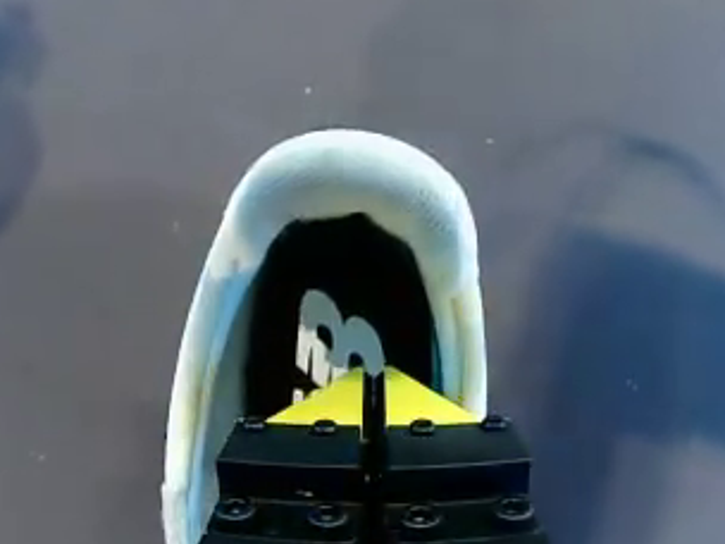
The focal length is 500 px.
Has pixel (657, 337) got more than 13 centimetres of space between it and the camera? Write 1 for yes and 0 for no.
1
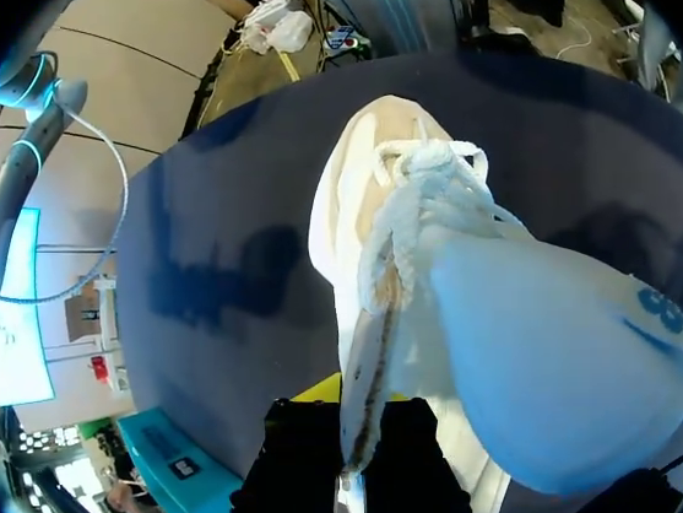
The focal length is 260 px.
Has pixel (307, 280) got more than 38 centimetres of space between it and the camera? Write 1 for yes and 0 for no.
0
